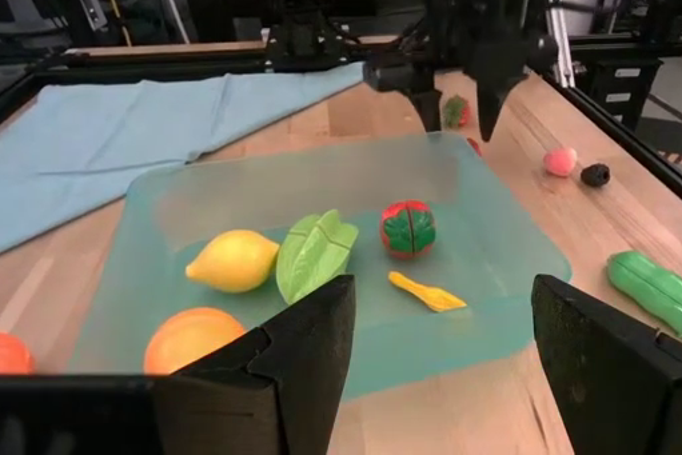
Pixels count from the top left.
Input: how much to move the arm left or right and up or down so it lines up with the orange fruit at (199,328)
Output: 11.8 cm left, then 7.4 cm down
Input: What is the projected distance from the fingertips to the yellow lemon at (232,266) along the approach direction?
Output: 16.3 cm
Input: In which direction and by how much should the end effector translate sideways to align with the yellow lemon at (232,266)?
Output: 12.7 cm left
Input: Where along the depth axis is the orange fruit at (199,328), counting from the camera?
Output: 22.3 cm
